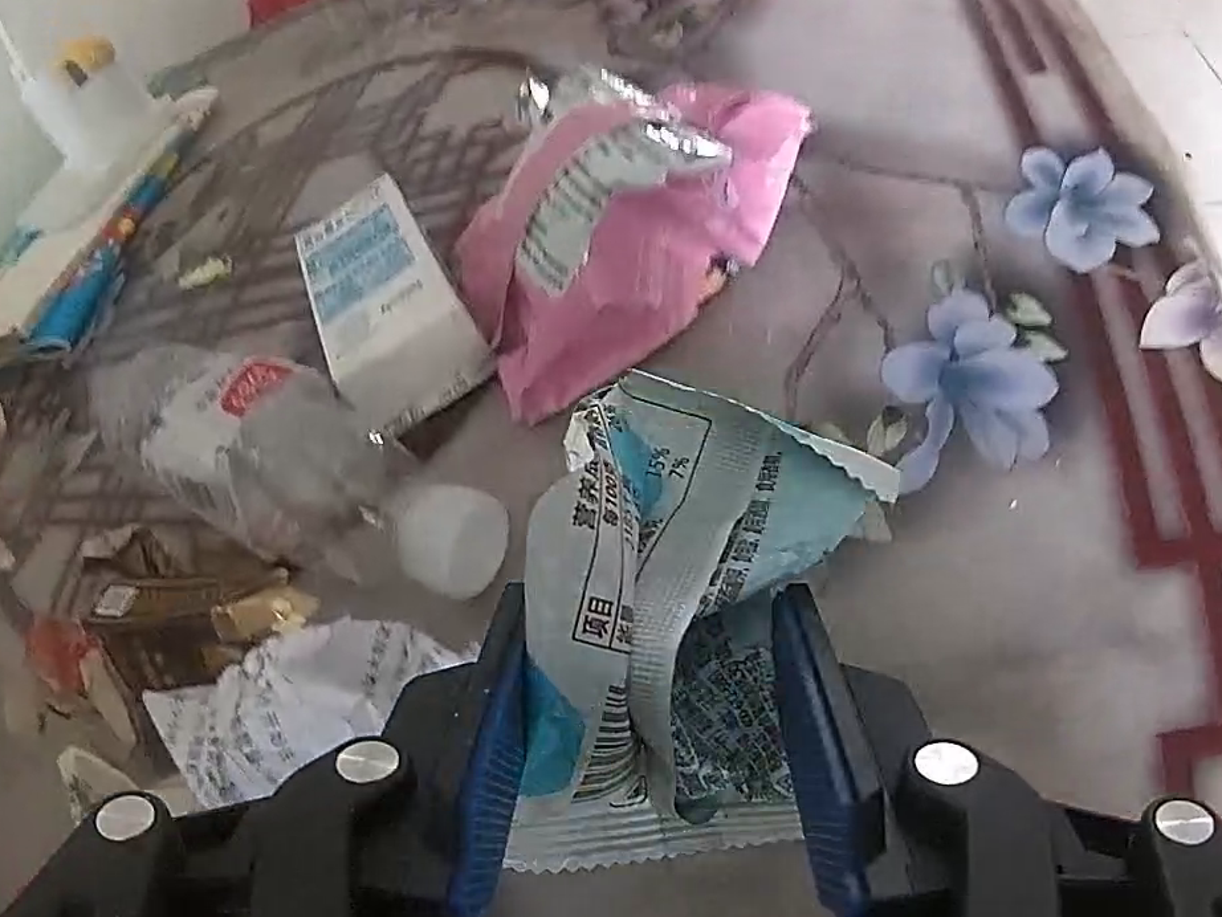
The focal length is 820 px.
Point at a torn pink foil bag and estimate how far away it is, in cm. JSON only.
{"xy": [642, 235], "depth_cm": 23.5}
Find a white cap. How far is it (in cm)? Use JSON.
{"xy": [451, 538], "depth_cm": 21.5}
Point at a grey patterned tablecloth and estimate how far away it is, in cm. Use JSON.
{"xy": [986, 579], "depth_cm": 19.2}
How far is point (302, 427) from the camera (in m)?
0.24
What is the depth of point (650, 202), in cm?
22.8
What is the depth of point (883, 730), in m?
0.08
